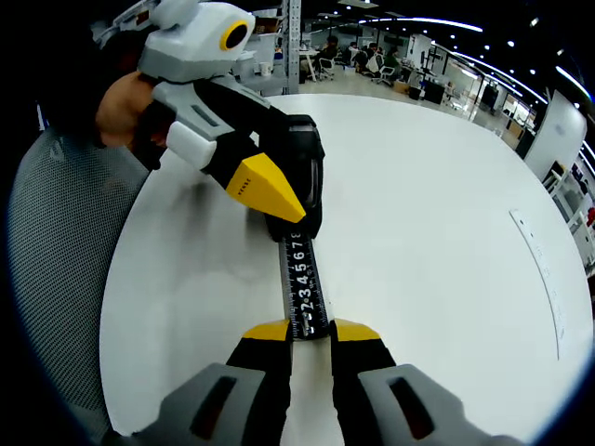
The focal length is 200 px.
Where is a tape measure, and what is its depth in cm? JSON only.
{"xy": [302, 290], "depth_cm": 12.3}
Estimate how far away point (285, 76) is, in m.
0.783
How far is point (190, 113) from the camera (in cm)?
8.2
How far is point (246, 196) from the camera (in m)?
0.107
